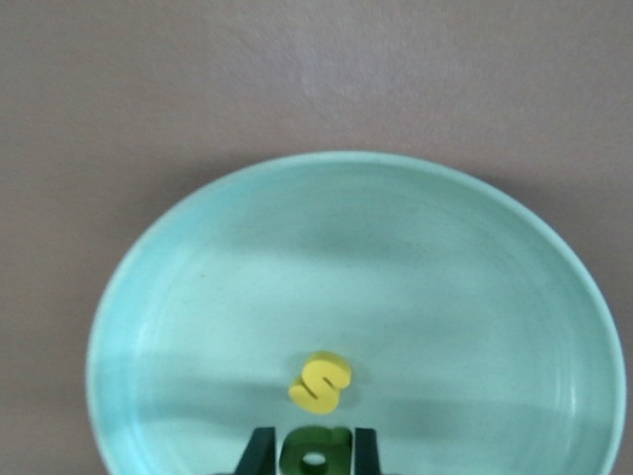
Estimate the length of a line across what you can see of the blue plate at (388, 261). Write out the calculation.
True span ≈ 18.0 cm
Edges: (98, 310), (622, 364)
Span in pixels = √((622 − 98)² + (364 − 310)²) = 527 px
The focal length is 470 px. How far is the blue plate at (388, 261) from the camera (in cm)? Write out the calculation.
Distance from the camera = focal length × true span ÷ span in pixels = 470 × 18.0 ÷ 527 = 16.1 cm
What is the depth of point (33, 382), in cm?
20.3
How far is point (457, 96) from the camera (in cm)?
15.9
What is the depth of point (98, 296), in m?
0.189
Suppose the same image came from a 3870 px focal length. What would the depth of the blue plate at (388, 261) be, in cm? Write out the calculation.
Distance from the camera = focal length × true span ÷ span in pixels = 3870 × 18.0 ÷ 527 = 132.2 cm
